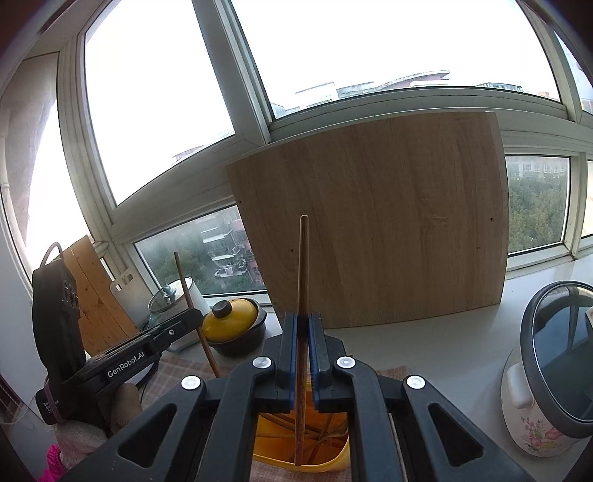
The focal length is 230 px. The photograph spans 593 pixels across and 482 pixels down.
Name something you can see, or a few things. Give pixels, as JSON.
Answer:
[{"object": "pale glove", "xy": [126, 404]}]

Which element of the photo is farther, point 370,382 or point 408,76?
point 408,76

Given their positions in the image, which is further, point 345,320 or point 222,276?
point 222,276

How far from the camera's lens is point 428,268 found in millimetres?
383

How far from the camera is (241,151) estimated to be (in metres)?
0.410

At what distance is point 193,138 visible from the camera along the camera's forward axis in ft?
1.470

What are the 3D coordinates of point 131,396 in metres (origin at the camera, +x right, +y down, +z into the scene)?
(-0.131, 0.109, 0.117)

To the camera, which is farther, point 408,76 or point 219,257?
point 219,257

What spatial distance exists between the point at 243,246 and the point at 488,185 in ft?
1.978

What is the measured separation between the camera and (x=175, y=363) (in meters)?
0.511

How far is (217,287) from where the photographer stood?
0.724 meters

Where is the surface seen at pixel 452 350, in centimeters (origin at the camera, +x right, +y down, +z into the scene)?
(28.8, 17.4, 33.1)

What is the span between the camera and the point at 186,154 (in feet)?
1.526

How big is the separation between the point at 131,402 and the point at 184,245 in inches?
24.31

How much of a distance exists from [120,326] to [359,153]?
903 millimetres

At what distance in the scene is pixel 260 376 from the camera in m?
0.071

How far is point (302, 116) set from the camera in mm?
386

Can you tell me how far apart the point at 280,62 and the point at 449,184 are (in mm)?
405
